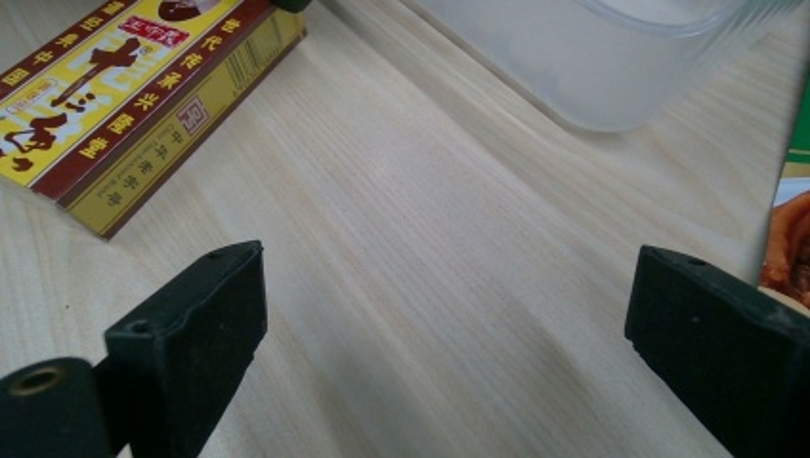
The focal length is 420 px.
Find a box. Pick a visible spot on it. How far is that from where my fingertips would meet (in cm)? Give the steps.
Where the fingertips would meet: at (437, 253), depth: about 11.2 cm
Box: at (119, 96), depth: about 13.4 cm
Ahead = object depth - fingertip depth = 13.4 - 11.2 = 2.2 cm
Right of the fingertips: about -10.2 cm
Down from the fingertips: about -5.0 cm
Distance = sqrt(ahead^2 + right^2 + down^2) = sqrt(2.2^2 + (-10.2)^2 + (-5.0)^2) = 11.6 cm
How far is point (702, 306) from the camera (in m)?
0.072
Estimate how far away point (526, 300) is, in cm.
12.5
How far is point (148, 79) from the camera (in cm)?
13.8
